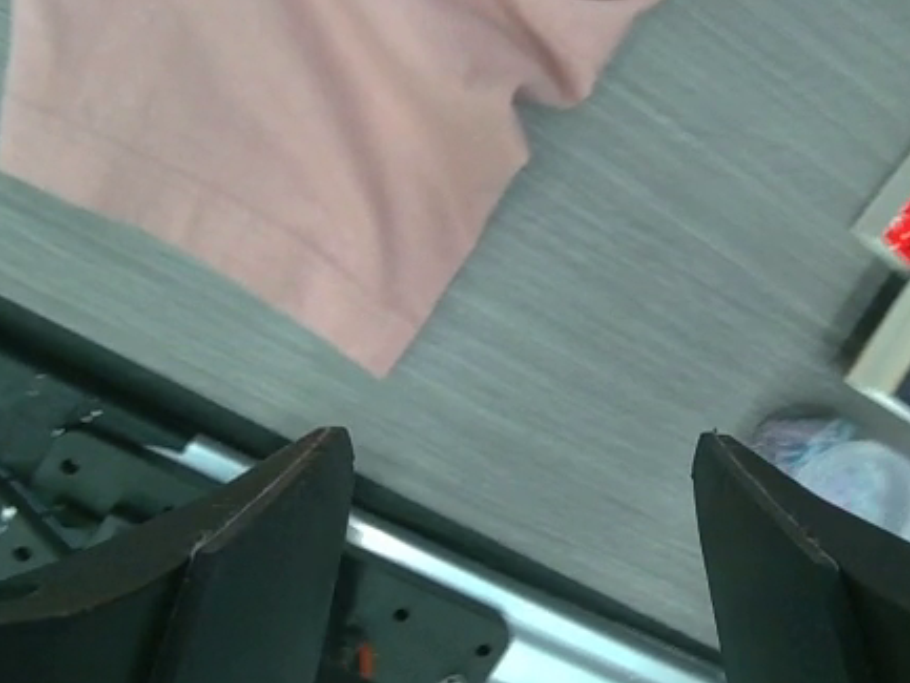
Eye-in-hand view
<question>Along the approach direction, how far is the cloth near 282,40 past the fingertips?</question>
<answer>Something like 0.178m.</answer>
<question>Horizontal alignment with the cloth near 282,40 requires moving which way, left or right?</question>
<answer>I'd say left.</answer>
